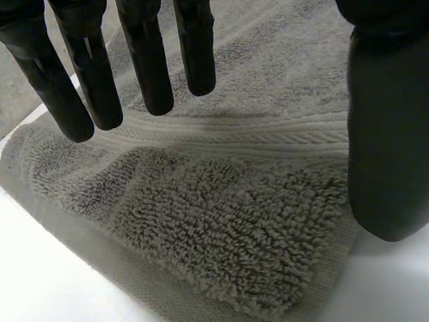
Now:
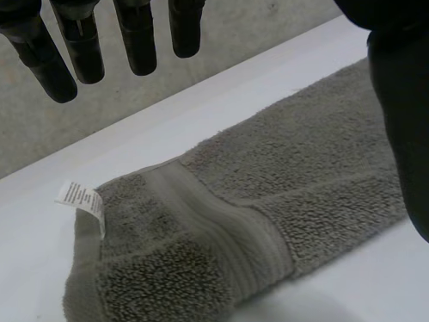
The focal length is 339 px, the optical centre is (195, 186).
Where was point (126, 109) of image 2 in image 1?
[30, 102]
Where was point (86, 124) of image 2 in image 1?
out of view
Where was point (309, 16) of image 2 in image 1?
out of view
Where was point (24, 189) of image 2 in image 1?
out of view
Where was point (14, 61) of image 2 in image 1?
out of view
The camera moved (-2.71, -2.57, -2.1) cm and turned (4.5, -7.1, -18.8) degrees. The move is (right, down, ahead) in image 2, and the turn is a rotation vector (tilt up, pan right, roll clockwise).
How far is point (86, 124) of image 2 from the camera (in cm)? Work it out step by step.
Match in image 1: out of view, so can't triangulate
Depth by eye ≈ 62.2 cm
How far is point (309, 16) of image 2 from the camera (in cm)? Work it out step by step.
Match in image 1: out of view, so can't triangulate
Depth by eye ≈ 73.8 cm
